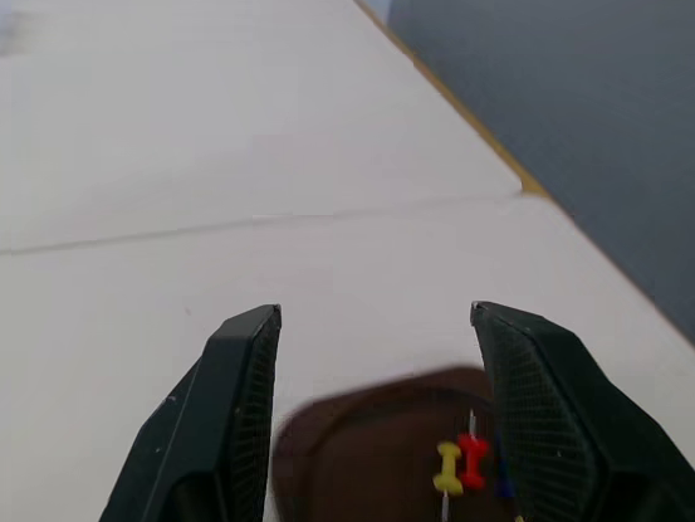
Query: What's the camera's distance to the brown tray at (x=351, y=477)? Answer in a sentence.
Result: In this image, the depth of the brown tray at (x=351, y=477) is roughly 14.4 centimetres.
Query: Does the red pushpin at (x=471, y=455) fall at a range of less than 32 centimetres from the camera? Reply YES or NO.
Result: YES
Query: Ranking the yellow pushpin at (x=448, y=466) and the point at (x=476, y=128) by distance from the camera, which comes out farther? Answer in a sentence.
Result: Out of the yellow pushpin at (x=448, y=466) and the point at (x=476, y=128), the one further from the camera is the point at (x=476, y=128).
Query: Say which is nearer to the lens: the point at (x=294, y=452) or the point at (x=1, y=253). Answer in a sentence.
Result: In the comparison between the point at (x=294, y=452) and the point at (x=1, y=253), the closer to the camera is the point at (x=294, y=452).
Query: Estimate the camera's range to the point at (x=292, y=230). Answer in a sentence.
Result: The camera is separated from the point at (x=292, y=230) by 23.9 centimetres.
